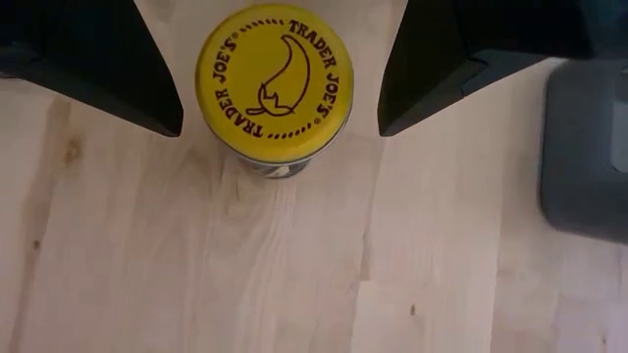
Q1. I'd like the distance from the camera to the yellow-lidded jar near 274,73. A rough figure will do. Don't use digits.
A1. Four inches

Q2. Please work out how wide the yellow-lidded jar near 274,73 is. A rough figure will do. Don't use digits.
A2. Two inches

